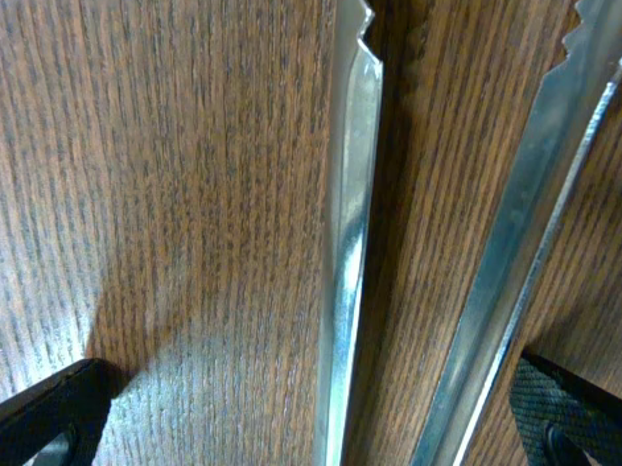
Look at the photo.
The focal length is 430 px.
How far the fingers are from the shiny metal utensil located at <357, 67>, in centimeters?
6.6 centimeters
